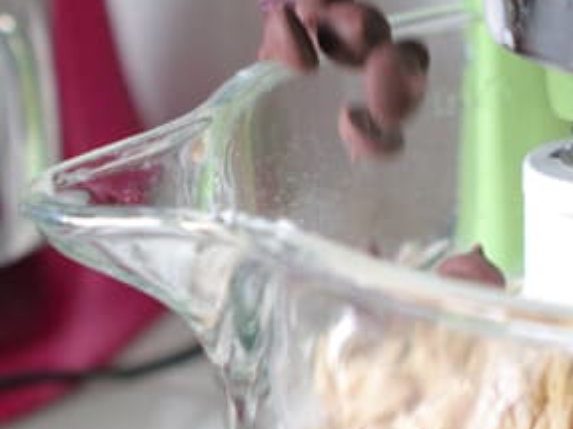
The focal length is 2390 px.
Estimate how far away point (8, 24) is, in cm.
72.3
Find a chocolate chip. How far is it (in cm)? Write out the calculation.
Pixel: (396, 80)
Edge pixels: (382, 126), (408, 40)
Apparent span = √((408 - 382)² + (126 - 40)²) = 90 px
Physical span ≈ 1.8 cm
Distance = focal length · physical span / apparent span = 2390 · 1.8 / 90 = 47.8 cm
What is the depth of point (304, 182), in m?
0.562
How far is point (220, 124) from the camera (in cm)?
52.3
